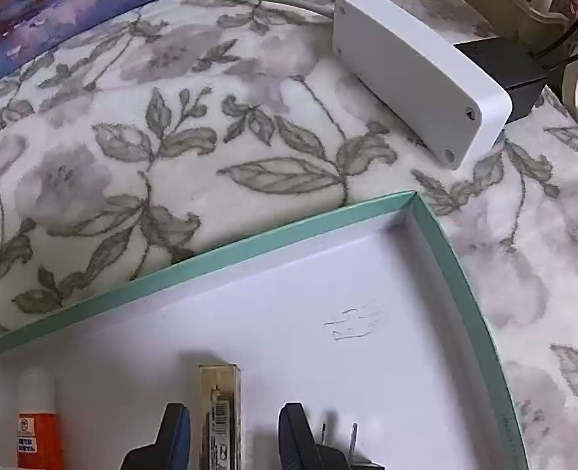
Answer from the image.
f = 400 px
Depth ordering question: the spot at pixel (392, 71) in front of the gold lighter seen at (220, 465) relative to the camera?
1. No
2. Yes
1.
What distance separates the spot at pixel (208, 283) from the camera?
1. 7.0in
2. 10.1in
1.
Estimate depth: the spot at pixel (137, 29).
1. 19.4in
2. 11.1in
2.
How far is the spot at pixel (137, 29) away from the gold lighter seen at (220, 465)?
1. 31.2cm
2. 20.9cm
1.
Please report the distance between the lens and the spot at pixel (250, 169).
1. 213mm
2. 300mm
1.
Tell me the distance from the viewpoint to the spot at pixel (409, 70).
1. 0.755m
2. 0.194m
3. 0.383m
2.
